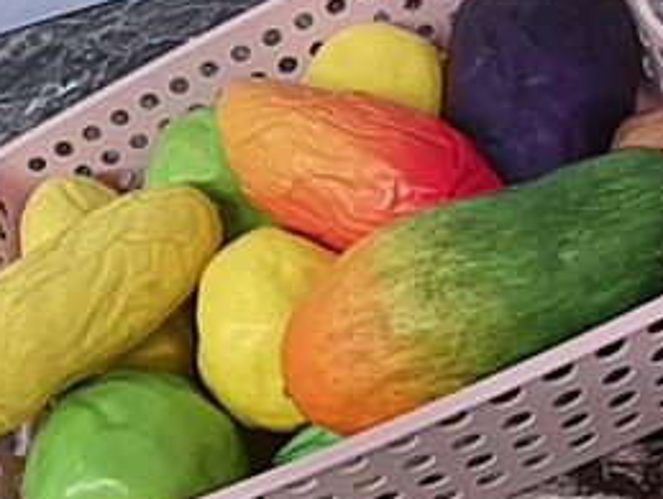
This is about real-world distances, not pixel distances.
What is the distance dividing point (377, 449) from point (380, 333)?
0.029 metres

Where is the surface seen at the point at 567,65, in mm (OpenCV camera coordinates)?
(81, -64, 292)

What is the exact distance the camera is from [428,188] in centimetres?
26.1

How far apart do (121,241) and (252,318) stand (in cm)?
5.1

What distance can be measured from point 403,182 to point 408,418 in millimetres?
80

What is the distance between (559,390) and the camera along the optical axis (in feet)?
0.738

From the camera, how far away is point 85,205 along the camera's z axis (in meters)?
0.340

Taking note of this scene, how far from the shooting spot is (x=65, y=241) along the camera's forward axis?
0.930 feet

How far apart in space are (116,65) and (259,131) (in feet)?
0.941

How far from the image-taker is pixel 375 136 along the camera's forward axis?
0.270 metres

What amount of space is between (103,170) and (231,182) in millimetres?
90

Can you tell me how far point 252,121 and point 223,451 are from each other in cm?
10.9

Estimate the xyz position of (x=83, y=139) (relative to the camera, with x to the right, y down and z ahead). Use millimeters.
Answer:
(-109, -49, 373)

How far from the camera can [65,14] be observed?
662mm

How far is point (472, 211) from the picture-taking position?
0.720ft

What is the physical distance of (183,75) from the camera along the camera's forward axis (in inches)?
14.26

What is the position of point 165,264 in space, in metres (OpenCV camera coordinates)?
(-0.054, 0.005, 0.284)

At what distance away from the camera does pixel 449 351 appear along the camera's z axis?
21.4cm
